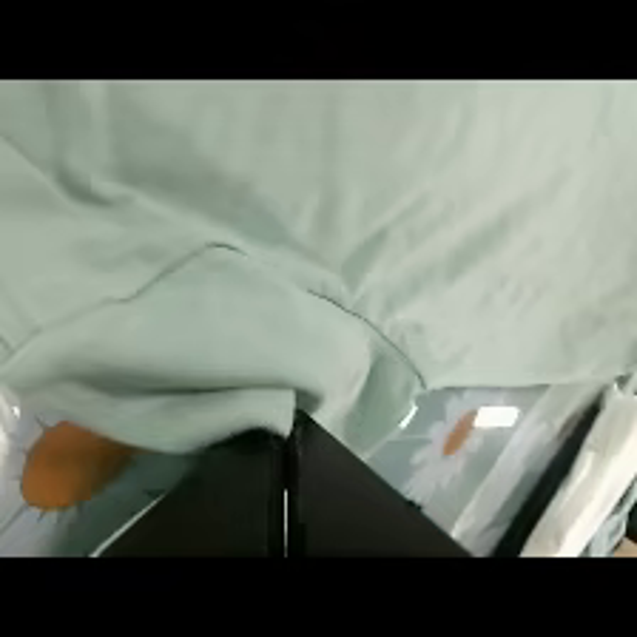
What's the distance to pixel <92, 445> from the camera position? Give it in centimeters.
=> 20.8
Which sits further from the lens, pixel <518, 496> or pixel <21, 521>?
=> pixel <518, 496>
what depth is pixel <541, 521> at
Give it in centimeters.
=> 77.2
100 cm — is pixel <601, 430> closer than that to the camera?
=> Yes.
